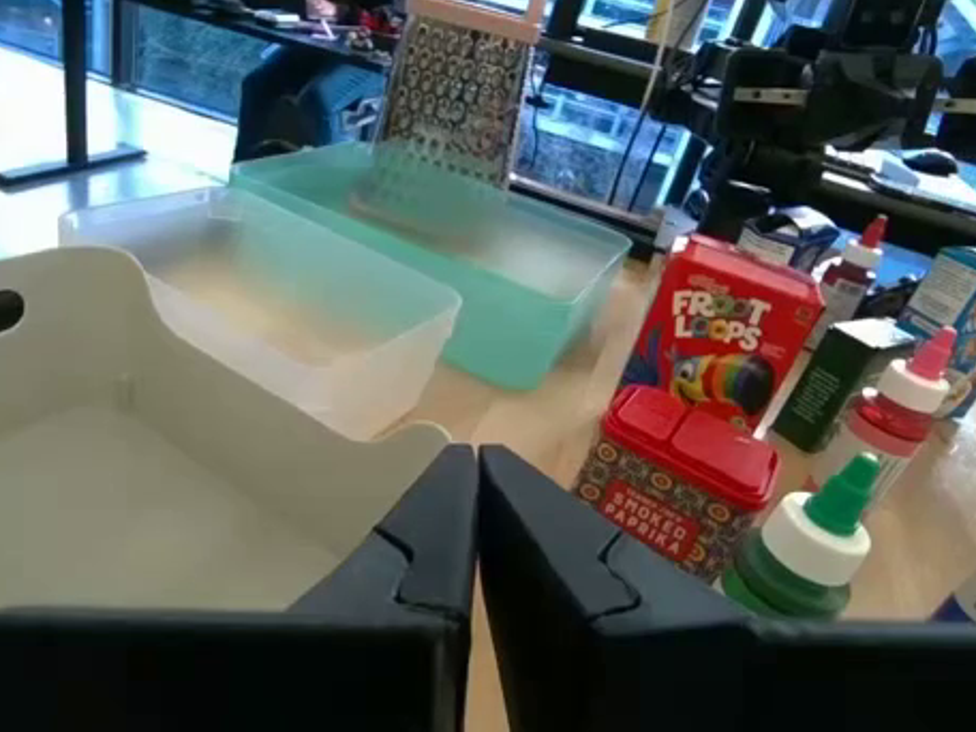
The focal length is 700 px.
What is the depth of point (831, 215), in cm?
102.4
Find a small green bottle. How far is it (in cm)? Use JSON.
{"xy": [797, 561], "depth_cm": 21.1}
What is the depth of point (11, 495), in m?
0.27
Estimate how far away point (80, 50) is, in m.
2.67
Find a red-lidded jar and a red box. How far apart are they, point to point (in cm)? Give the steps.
Red-lidded jar: pixel (679, 474), depth: about 25.7 cm
Red box: pixel (735, 311), depth: about 33.7 cm
Gap in the image plane: about 8.8 cm
Depth gap = 33.7 - 25.7 = 8.0 cm
Straight-line distance = sqrt(gap in the image plane^2 + depth gap^2) = sqrt(8.8^2 + 8.0^2) = 11.9 cm
